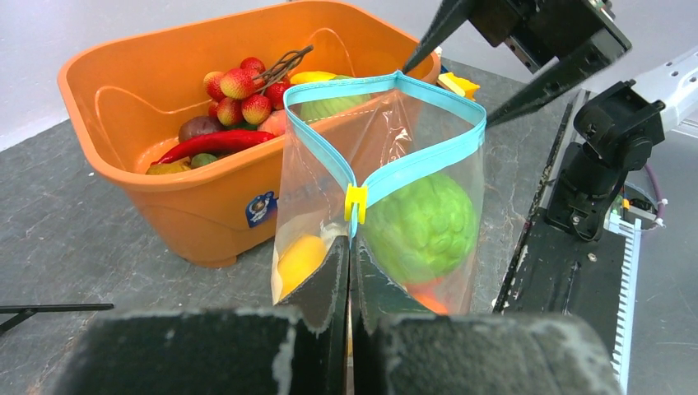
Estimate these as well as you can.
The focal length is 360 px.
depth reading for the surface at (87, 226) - 439 mm
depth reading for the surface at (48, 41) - 543 mm
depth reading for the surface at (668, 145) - 606 mm
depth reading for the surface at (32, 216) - 447 mm
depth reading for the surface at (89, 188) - 480 mm
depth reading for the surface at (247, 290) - 394 mm
